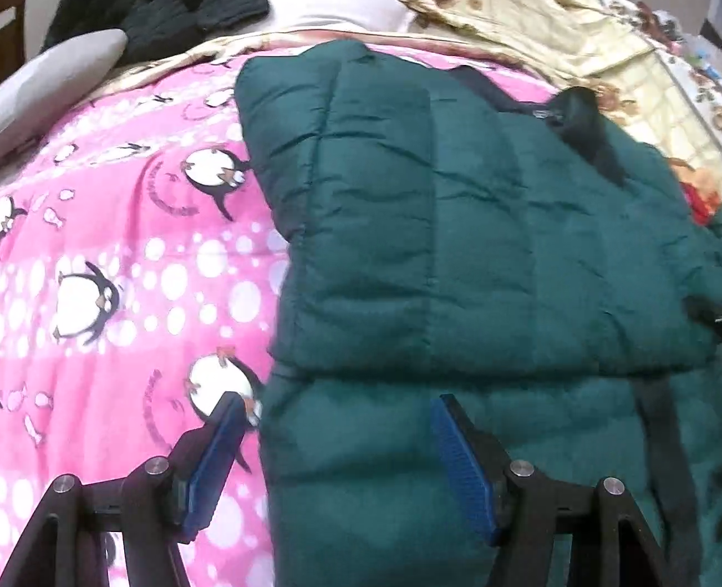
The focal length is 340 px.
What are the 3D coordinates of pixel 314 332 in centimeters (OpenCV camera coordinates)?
(-1.8, 1.5, 13.1)

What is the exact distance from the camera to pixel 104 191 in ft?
0.56

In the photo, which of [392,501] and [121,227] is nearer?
[392,501]

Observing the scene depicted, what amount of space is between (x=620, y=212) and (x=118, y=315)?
305 millimetres

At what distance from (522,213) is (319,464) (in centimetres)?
13.9

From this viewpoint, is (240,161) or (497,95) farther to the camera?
(497,95)

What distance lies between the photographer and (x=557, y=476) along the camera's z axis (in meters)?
0.11

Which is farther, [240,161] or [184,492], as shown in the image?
[240,161]

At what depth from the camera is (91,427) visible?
0.406 ft

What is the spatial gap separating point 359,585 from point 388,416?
0.213 ft

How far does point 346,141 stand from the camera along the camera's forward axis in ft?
0.45

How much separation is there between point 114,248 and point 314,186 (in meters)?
0.13

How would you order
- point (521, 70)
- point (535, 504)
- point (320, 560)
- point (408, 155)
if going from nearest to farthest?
point (535, 504) < point (320, 560) < point (408, 155) < point (521, 70)

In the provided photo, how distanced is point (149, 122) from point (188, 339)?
0.820 ft

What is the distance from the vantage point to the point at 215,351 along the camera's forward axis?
15.7 cm

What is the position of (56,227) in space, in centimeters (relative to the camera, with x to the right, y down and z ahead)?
(-20.1, -5.0, 15.7)

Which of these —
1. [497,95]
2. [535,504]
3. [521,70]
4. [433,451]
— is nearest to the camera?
[535,504]

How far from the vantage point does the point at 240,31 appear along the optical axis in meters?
0.41

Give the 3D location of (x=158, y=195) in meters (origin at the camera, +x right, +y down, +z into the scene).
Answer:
(-0.124, -0.063, 0.179)

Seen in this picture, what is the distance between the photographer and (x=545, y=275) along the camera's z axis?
0.14m

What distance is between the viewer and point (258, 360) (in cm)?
15.8

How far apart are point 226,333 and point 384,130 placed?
124 millimetres

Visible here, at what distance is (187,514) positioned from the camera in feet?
0.18
